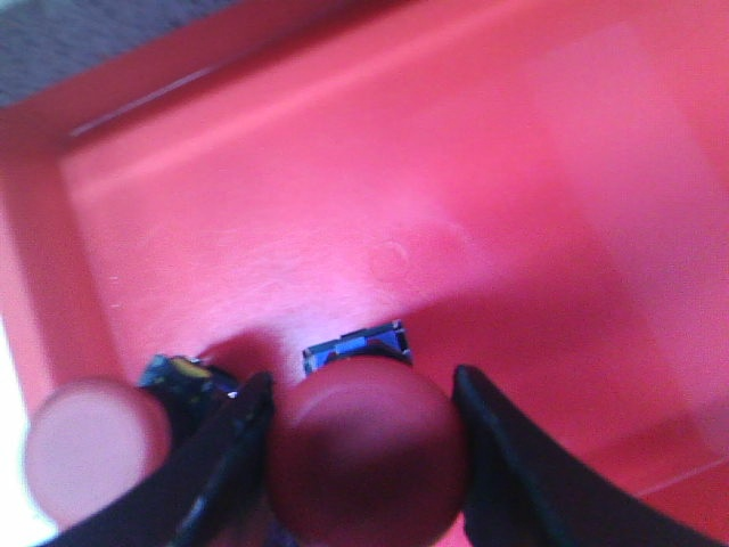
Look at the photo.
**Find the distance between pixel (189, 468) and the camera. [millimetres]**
Maybe 79 mm.

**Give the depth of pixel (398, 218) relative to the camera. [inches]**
I'd estimate 8.6 in.

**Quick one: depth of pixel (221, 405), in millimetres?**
183 mm from the camera.

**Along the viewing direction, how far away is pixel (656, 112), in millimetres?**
Close to 210 mm.

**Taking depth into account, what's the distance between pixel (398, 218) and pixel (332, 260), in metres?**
My estimate is 0.031 m.

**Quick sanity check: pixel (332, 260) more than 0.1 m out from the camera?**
Yes.

